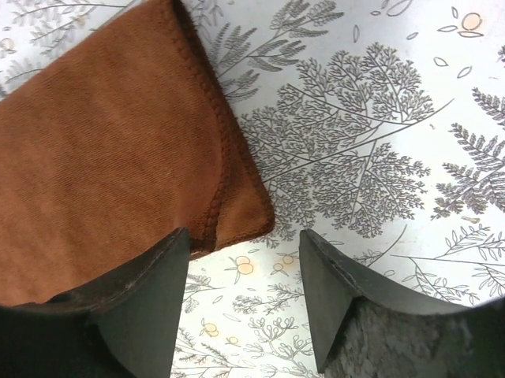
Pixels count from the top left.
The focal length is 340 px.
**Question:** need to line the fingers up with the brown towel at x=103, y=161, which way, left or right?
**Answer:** left

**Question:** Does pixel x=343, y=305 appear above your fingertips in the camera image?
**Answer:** no

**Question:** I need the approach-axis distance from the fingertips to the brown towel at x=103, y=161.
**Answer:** 6.8 cm

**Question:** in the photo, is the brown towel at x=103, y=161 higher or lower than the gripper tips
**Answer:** higher

